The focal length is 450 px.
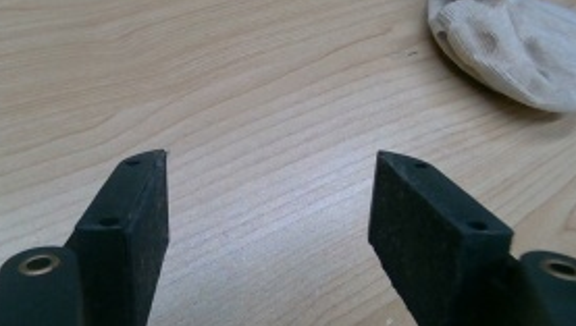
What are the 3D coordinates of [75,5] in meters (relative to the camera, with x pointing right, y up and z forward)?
(-0.113, 0.085, 0.228)

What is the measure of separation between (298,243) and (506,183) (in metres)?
0.097

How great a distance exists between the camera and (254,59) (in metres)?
0.226

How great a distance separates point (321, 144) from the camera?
200 millimetres

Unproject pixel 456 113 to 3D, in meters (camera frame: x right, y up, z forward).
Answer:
(0.079, 0.024, 0.226)

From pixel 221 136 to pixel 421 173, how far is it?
0.114m

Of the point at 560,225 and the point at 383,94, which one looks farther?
the point at 383,94

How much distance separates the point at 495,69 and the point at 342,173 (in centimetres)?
9.1

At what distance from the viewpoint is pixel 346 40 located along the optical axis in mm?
246

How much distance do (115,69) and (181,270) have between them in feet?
0.349

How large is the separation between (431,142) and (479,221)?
13.9 cm

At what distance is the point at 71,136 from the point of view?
179 mm

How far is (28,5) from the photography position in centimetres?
22.1

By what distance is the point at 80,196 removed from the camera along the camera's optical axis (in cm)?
16.4

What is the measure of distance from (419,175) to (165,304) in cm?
9.6

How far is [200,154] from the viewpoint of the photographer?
185 mm

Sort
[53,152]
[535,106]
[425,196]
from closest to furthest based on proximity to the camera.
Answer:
[425,196]
[53,152]
[535,106]

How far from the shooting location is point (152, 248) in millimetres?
85

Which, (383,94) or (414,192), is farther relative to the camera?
(383,94)

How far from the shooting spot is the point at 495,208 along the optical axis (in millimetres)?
196

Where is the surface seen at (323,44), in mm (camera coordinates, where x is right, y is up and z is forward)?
(18, 62, 241)

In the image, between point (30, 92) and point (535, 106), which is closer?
point (30, 92)

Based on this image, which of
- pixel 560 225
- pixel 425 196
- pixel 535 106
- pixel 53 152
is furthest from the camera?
pixel 535 106
